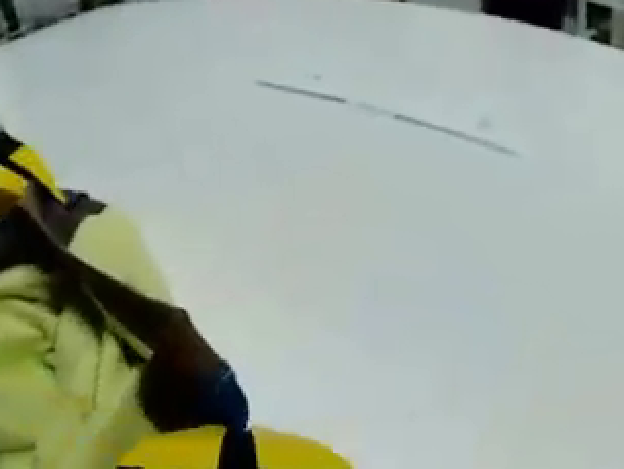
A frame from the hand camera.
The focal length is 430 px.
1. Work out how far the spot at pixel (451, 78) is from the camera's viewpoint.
About 459 mm from the camera.
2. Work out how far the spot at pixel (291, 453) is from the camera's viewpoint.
About 92 mm from the camera.
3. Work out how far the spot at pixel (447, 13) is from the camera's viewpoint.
About 787 mm from the camera.
